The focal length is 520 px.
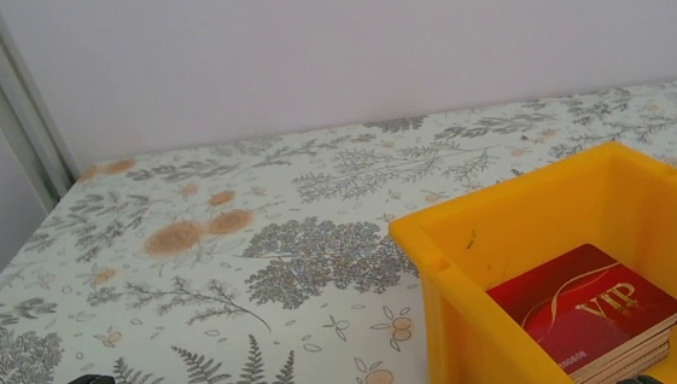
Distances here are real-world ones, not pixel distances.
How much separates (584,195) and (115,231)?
32.3 centimetres

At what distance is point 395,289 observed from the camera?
0.292 m

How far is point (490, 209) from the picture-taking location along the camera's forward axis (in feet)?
0.718

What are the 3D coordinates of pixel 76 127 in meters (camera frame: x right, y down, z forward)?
(-0.245, -0.060, 0.499)

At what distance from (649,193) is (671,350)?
71mm

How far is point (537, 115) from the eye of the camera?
452 mm

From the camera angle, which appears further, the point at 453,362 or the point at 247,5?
the point at 247,5

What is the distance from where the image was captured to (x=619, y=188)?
0.756 feet

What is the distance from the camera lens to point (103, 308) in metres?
0.319

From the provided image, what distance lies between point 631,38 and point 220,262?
0.400m

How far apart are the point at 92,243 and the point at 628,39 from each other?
47.5cm

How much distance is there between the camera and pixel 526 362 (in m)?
0.145

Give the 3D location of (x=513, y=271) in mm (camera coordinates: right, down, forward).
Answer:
(81, 36, 236)

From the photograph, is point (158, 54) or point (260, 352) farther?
point (158, 54)

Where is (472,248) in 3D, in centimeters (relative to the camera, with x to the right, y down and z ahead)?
(5.7, 2.4, 22.1)

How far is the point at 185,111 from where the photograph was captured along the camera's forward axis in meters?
0.493

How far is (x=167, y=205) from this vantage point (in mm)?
416

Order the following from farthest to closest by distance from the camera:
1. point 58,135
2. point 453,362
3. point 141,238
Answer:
point 58,135
point 141,238
point 453,362

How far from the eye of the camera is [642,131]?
15.80 inches

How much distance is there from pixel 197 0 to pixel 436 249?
1.130ft

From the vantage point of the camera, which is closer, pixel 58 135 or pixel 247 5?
pixel 247 5

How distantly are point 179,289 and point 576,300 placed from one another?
0.743 feet

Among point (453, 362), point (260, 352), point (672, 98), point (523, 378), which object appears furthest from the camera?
point (672, 98)
